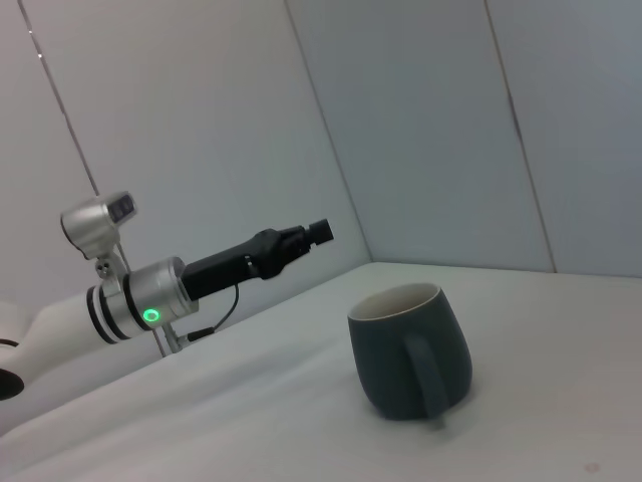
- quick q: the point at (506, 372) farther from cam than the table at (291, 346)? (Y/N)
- N
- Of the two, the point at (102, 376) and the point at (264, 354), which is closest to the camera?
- The point at (264, 354) is nearer.
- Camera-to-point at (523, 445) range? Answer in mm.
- Roughly 403 mm.
